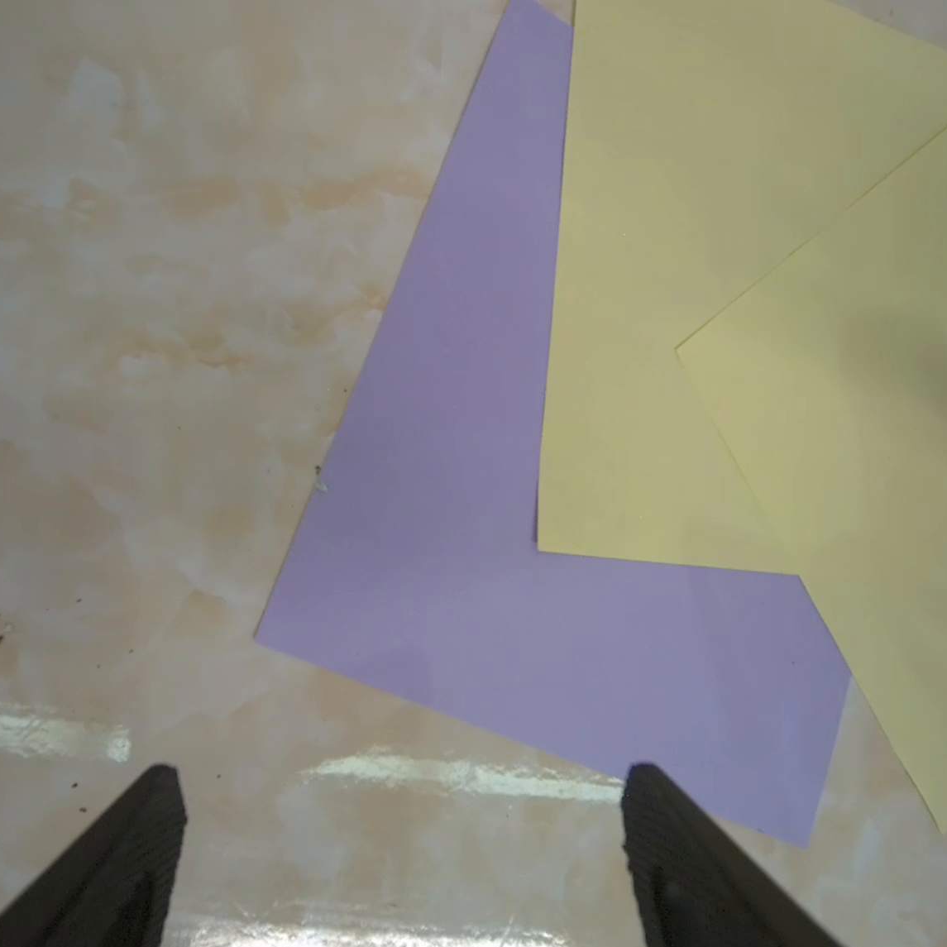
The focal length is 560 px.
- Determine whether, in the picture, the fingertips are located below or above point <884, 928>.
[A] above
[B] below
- [A]
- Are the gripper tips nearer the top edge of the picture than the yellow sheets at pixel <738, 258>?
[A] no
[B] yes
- [A]
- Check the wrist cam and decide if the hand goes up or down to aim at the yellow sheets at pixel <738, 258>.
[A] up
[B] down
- [A]
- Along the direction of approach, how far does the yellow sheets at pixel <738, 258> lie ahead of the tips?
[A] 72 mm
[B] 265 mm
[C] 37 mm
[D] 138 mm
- [D]
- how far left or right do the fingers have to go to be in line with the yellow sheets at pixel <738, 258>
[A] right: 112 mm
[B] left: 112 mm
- [A]
